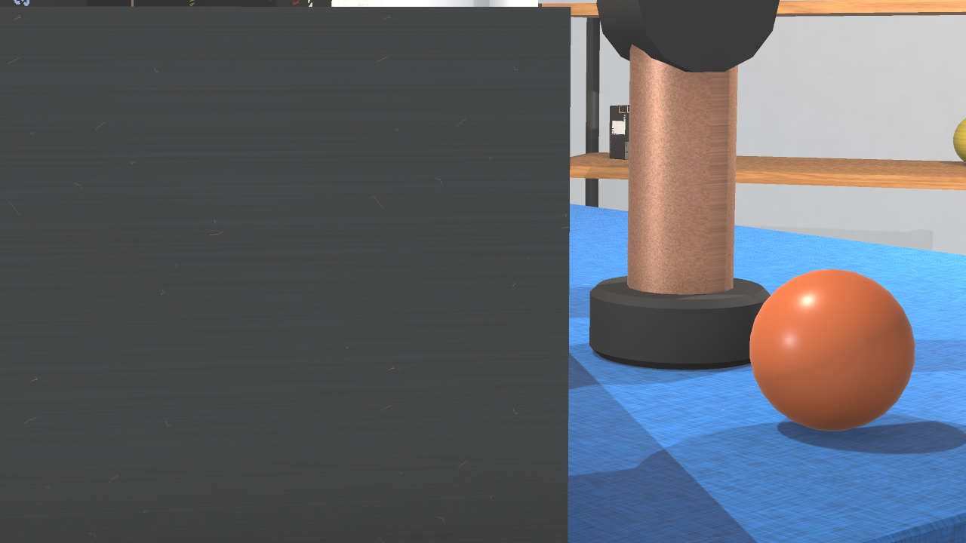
Between the point at (47,1) and the point at (751,67), the object deeper in the scene is the point at (751,67).
Relative to the camera, the ball at (832,350) is deeper than the point at (398,507) by 13.5 cm.
The point at (369,294) sits 46.0 cm from the camera.
